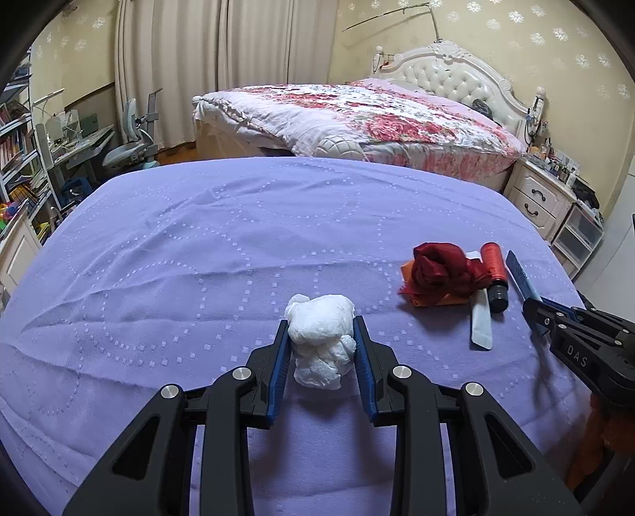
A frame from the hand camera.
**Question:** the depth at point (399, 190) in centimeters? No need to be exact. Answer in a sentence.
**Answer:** It's 29cm away.

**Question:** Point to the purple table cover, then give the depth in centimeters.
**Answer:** (199, 245), 20cm

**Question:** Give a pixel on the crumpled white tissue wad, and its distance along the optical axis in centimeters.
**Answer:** (322, 337), 10cm

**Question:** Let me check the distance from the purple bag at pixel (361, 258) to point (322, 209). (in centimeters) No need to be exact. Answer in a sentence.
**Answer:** I can't spot any purple bag.

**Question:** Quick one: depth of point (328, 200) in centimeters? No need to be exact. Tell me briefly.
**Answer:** About 26cm.

